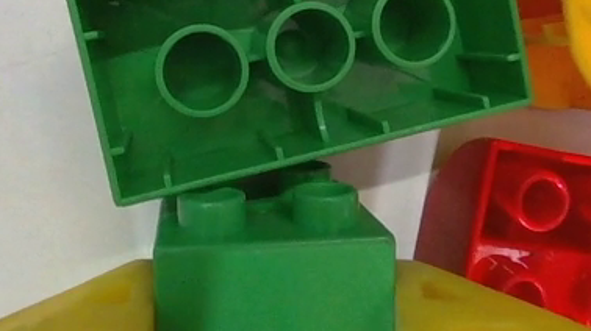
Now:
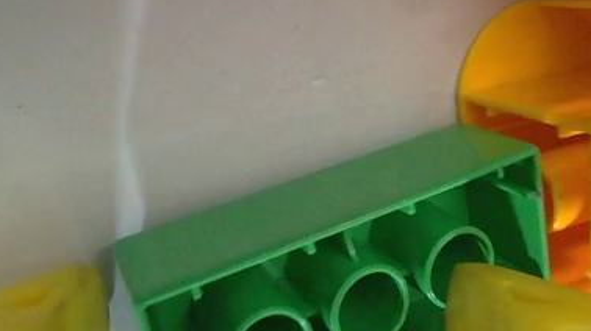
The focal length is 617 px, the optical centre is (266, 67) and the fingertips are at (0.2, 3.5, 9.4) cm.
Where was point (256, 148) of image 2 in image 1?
out of view
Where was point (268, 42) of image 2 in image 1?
out of view
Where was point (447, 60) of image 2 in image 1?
out of view
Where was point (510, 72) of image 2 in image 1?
out of view
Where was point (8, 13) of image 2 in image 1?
out of view
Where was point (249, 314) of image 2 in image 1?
[180, 28]
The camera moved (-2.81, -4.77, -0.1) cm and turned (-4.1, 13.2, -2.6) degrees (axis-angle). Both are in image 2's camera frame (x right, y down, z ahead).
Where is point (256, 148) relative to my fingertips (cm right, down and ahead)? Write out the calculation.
In image 1: out of view, so can't triangulate
Estimated depth ≈ 10.1 cm
Right of the camera = (x − centre x) × depth / focal length = (256 − 266) × 10.1 / 617 = -0.2 cm
Down from the camera = (y − centre y) × depth / focal length = (148 − 67) × 10.1 / 617 = 1.3 cm
From the fingertips = (right, down, depth) − fingertips = (-0.2, 1.3, 10.1) − (0.2, 3.5, 9.4) = (-0.4, -2.2, 0.7) cm
Between the fingers? no
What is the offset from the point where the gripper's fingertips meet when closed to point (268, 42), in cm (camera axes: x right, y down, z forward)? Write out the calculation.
In image 1: out of view, so can't triangulate
Estimated depth ≈ 10.0 cm
Right of the camera = (x − centre x) × depth / focal length = (268 − 266) × 10.0 / 617 = 0.0 cm
Down from the camera = (y − centre y) × depth / focal length = (42 − 67) × 10.0 / 617 = -0.4 cm
From the fingertips = (right, down, depth) − fingertips = (0.0, -0.4, 10.0) − (0.2, 3.5, 9.4) = (-0.2, -3.9, 0.6) cm
Between the fingers? no
